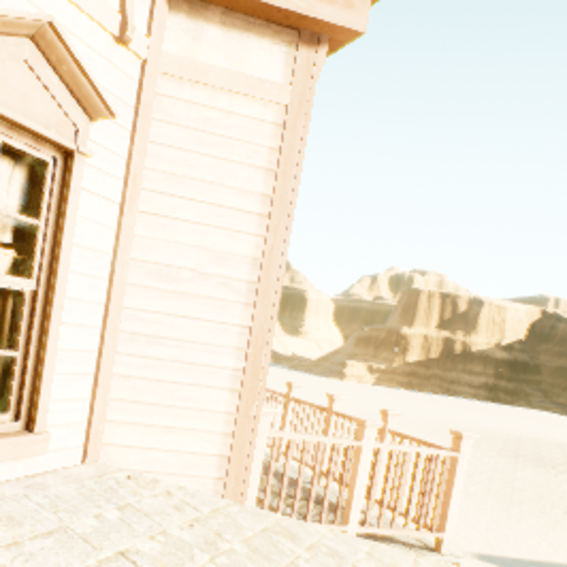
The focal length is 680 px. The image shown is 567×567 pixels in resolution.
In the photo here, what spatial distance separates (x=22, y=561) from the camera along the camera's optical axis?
2.92 meters

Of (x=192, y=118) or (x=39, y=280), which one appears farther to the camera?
(x=192, y=118)

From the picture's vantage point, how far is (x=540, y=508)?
2824 centimetres

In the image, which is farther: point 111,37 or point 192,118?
point 192,118

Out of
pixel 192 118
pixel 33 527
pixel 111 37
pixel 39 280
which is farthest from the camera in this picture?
pixel 192 118

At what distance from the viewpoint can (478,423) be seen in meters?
66.8

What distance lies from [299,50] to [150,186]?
147 cm

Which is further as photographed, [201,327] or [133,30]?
[201,327]

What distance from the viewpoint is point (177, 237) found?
4.79 meters

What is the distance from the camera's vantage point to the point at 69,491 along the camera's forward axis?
3859 millimetres

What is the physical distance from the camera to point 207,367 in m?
4.88

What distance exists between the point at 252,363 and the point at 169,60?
217cm

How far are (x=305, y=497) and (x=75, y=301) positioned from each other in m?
3.91

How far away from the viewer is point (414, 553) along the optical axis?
226 inches

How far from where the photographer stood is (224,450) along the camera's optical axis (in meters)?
4.94

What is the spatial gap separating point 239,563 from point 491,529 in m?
20.9

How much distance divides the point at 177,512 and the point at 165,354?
110 centimetres

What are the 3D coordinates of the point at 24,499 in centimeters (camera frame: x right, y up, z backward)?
(-144, -121, -350)

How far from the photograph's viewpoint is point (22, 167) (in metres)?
3.87

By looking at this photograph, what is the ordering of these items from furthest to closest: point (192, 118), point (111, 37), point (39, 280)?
point (192, 118), point (111, 37), point (39, 280)

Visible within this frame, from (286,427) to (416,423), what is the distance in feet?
161

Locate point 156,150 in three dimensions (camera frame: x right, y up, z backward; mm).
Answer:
(-898, 894, -4722)

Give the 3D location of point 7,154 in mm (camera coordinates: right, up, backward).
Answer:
(-1563, 722, -3722)
